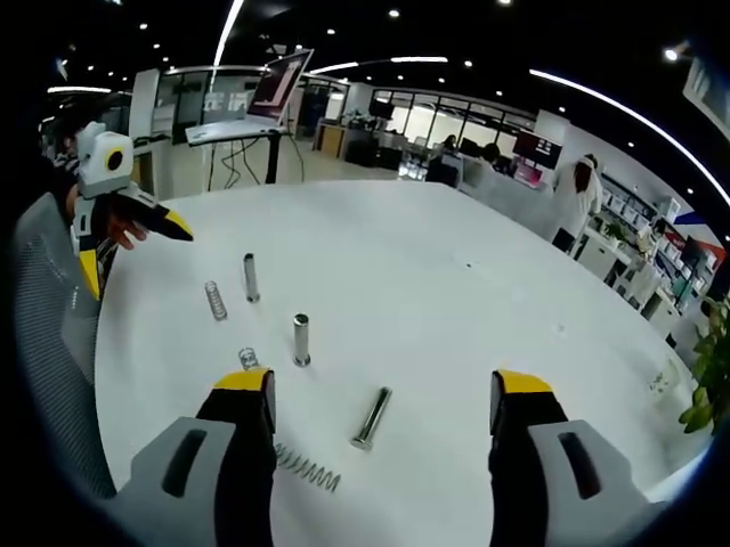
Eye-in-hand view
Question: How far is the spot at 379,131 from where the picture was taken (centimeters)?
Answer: 441

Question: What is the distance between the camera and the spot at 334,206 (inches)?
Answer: 21

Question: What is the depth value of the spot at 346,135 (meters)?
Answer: 4.26

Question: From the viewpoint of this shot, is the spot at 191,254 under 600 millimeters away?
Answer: yes

